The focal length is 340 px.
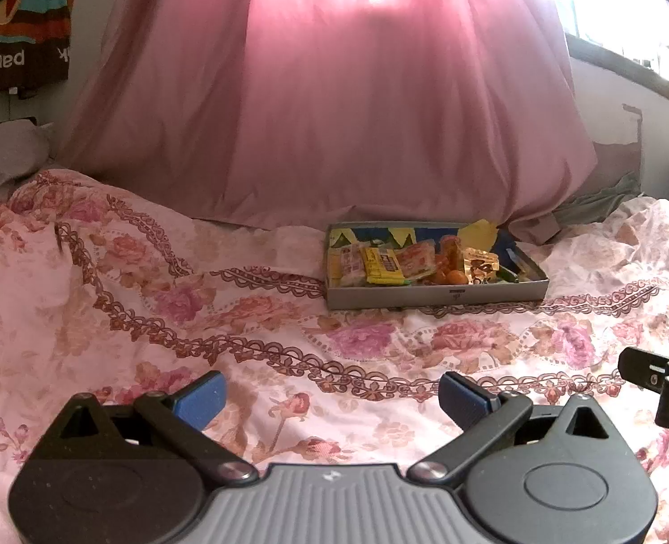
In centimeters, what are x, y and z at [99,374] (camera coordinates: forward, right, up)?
(33.9, -30.6, -12.7)

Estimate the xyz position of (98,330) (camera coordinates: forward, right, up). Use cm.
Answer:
(39.5, -34.7, -8.0)

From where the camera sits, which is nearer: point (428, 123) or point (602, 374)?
point (602, 374)

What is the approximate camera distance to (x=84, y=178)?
629 millimetres

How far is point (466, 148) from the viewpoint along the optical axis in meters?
0.670

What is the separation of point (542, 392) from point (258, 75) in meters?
0.822

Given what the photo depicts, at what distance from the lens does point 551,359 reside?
341 mm

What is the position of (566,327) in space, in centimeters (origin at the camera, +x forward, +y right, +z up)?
(38.1, 32.6, -7.3)

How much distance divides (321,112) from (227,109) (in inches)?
9.61

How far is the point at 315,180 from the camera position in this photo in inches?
32.28

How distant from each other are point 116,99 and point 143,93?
0.082 metres

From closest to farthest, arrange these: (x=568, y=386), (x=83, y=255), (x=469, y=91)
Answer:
(x=568, y=386), (x=83, y=255), (x=469, y=91)

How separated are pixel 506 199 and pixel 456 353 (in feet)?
1.495

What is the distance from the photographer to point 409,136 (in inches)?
29.01

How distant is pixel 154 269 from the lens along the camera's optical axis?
19.93 inches

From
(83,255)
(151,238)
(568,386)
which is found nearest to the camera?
(568,386)

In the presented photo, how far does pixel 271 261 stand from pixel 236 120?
1.371 ft

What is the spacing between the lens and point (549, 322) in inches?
15.76

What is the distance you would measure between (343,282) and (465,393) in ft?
1.215

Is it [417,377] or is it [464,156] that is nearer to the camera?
[417,377]

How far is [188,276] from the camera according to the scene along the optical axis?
1.700 feet

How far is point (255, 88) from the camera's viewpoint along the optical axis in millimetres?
698

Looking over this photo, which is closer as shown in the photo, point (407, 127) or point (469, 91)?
point (469, 91)
